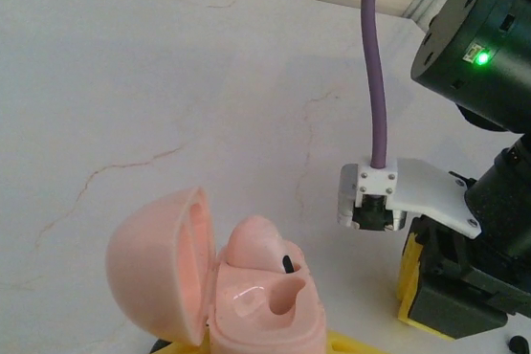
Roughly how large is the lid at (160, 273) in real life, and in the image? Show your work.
Physical size ≈ 2.7 cm
Endpoints: (160, 199), (160, 338)
Size in the image = 338 - 199 = 139 px
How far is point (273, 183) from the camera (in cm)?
31.3
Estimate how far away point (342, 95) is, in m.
0.45
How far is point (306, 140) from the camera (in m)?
0.37
